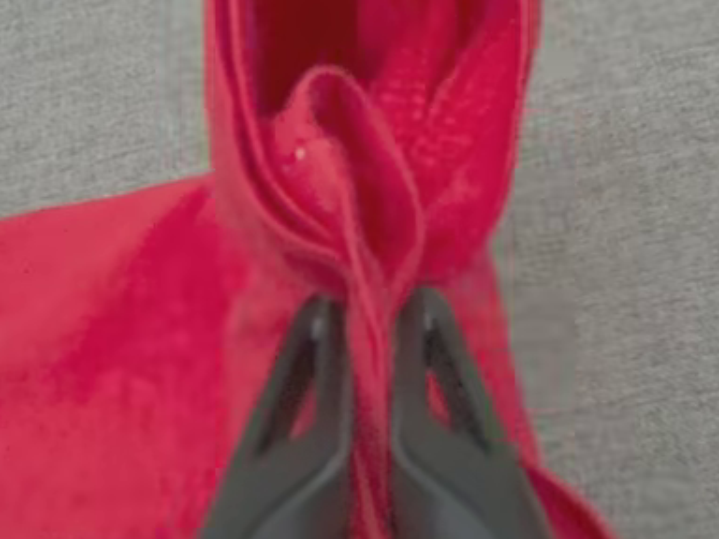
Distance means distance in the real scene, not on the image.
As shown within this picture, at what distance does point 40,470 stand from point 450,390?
0.125 meters

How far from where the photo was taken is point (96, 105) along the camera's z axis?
9.12 inches

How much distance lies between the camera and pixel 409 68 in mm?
118

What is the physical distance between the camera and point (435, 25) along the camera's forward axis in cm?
11.8

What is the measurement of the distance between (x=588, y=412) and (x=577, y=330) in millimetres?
16

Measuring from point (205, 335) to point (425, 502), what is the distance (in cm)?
11.9

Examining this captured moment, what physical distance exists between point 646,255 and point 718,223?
0.015m

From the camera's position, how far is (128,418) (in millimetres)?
188

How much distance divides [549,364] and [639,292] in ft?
0.073

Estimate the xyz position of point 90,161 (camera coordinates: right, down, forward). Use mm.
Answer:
(-65, -26, 224)

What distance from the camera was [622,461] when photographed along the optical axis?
0.170 metres

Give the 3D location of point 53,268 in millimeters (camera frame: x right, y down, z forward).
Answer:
(-68, 0, 205)

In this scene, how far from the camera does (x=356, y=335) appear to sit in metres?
0.096

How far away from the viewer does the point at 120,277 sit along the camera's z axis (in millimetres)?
197

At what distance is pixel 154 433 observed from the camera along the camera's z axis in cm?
18.5

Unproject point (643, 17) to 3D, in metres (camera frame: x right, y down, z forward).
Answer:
(0.062, -0.055, 0.204)

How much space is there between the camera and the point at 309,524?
0.246ft
